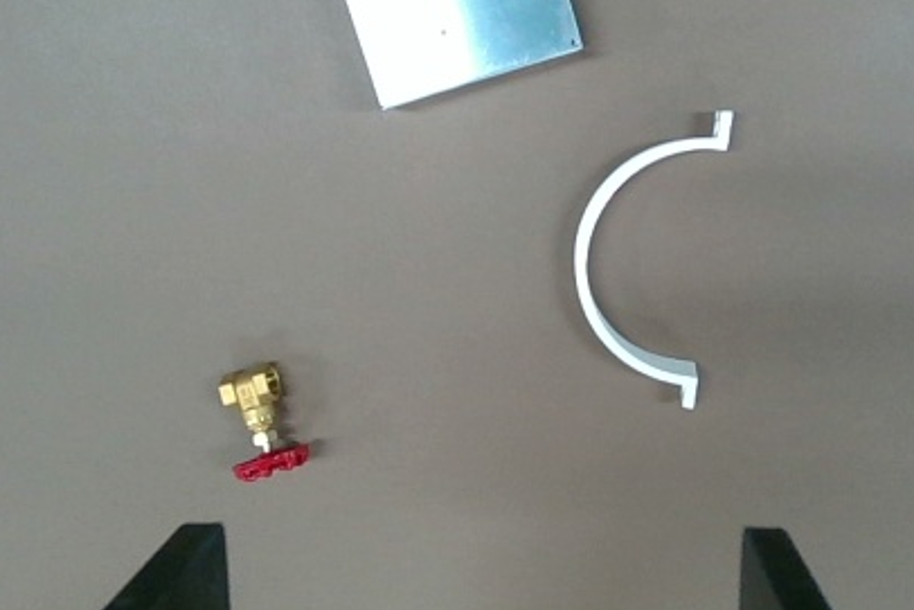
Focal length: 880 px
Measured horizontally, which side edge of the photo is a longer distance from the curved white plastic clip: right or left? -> left
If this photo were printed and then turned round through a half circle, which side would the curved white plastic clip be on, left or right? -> left
